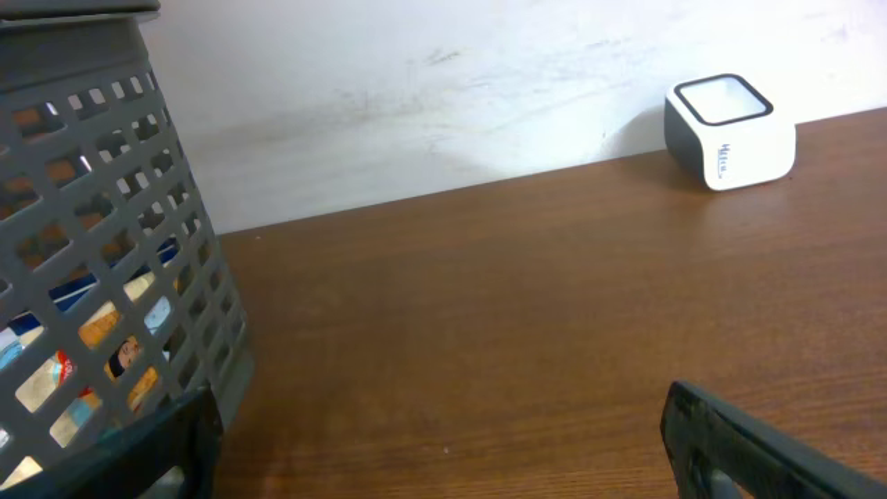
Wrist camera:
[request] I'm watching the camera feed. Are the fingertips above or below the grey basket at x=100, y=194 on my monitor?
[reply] Below.
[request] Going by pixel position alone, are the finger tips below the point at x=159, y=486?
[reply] No.
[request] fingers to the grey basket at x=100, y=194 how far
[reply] Approximately 0.229 meters.
